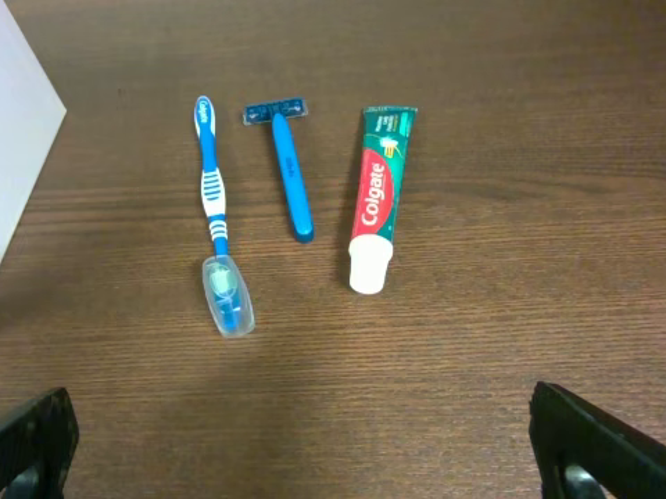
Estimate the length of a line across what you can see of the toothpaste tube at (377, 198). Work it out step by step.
Actual size ≈ 2.1 cm
Opposite edges: (359, 195), (398, 202)
Apparent size = sqrt((398 - 359)^2 + (202 - 195)^2) = 40 px
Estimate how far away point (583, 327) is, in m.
0.208
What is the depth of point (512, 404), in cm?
19.1
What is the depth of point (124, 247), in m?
0.255
